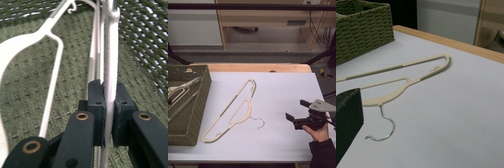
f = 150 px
Depth reading at point <36, 31>?
253 mm.
please estimate depth for point <126, 151>
184 mm.
I'm wondering how far point <126, 151> is from point <75, 157>.
156 mm.
Is point <165, 45> nearer to the point the photo was taken from than point <113, 102>? Return a boolean.
False
How far does point <165, 45> sit from point <55, 71>?
149 mm.
Distance of point <113, 102> relative to point <36, 31>?
217 mm.
Point <55, 71> and point <75, 157>: which is further from the camera?
Point <55, 71>.
distance from camera to point <138, 81>?
230 mm.
